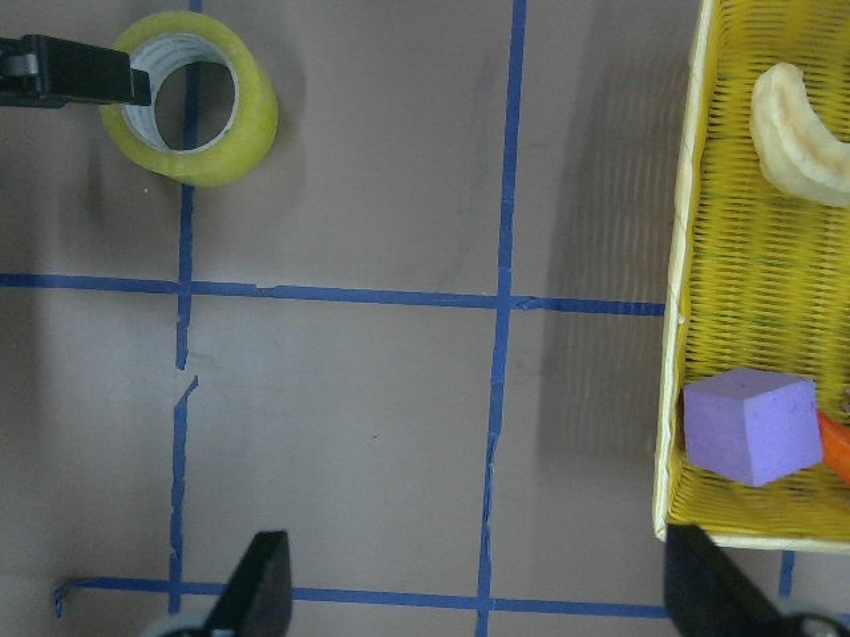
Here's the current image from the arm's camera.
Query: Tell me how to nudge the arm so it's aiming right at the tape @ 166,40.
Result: left 191 millimeters, up 220 millimeters
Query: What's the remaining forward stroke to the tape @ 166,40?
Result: about 279 millimeters
